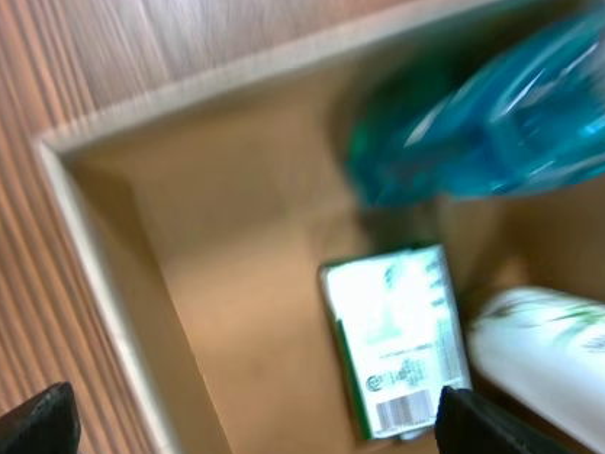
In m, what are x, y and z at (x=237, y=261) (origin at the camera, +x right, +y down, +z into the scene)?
(-0.034, 0.018, 0.238)

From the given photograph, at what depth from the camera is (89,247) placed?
0.424ft

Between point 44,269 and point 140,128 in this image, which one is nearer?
point 140,128

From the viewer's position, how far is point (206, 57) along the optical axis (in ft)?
0.76

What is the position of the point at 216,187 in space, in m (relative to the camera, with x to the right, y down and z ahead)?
(-0.043, -0.020, 0.234)

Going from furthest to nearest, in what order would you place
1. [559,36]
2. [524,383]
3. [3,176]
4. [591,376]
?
1. [3,176]
2. [524,383]
3. [591,376]
4. [559,36]

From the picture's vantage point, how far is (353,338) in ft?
0.73

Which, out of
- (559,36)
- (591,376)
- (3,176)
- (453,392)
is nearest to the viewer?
(453,392)

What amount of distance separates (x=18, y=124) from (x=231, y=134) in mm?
103

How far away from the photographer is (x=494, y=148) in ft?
0.41

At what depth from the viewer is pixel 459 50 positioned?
194 mm

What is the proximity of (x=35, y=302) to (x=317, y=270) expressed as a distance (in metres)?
0.14

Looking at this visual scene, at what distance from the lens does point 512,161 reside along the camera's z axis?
124mm

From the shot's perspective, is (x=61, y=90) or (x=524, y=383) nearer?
(x=524, y=383)

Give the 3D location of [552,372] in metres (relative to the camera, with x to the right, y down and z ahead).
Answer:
(0.089, 0.052, 0.173)

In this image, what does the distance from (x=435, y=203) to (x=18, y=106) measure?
215 millimetres

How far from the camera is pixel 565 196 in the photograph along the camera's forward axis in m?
0.21

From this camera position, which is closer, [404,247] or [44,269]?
[44,269]

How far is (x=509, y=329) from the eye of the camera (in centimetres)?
20.5

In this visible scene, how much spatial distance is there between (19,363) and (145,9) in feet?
0.61

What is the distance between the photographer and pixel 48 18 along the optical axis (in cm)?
21.8

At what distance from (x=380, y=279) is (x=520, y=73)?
0.385ft

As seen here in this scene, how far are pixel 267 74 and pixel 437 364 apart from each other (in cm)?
16.1
